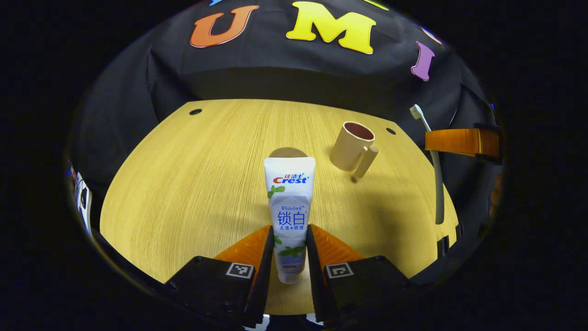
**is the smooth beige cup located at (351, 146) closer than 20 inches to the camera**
yes

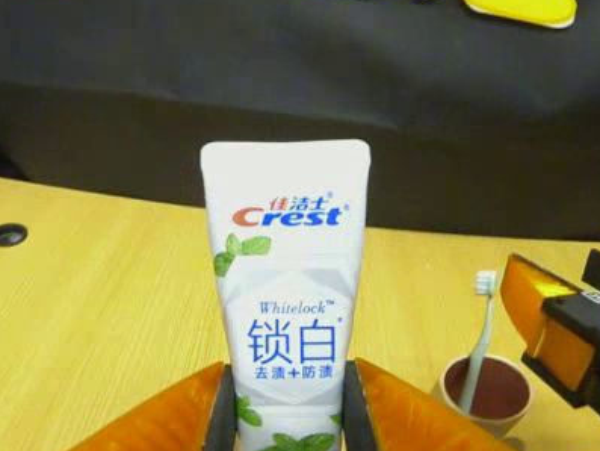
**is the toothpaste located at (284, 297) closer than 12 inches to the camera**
yes

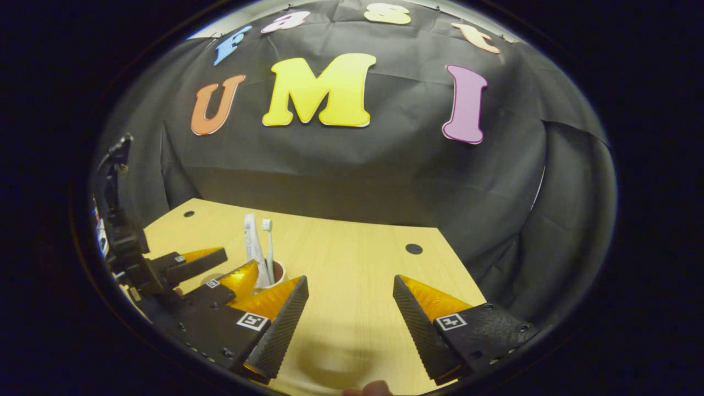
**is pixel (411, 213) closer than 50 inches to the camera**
yes

